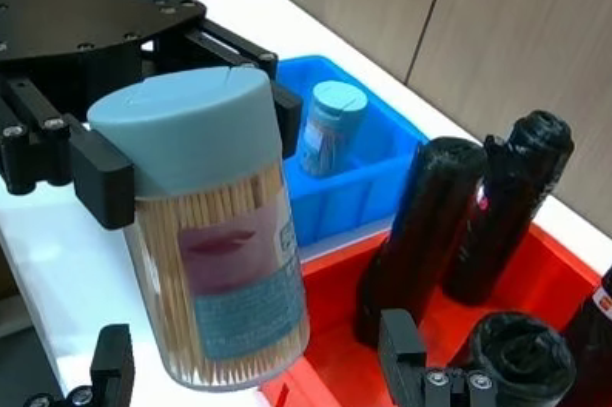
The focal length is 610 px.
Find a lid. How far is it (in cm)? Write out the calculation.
Location: (195, 130)
Edge pixels: (116, 145), (275, 115)
Apparent size = √((275 − 116)² + (145 − 115)²) = 162 px
Actual size ≈ 4.1 cm
Distance = focal length × actual size / apparent size = 610 × 4.1 / 162 = 15.4 cm
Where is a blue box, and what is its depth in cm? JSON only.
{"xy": [332, 205], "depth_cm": 48.1}
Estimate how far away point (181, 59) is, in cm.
20.9
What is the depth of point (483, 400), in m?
0.139
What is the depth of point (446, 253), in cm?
37.7
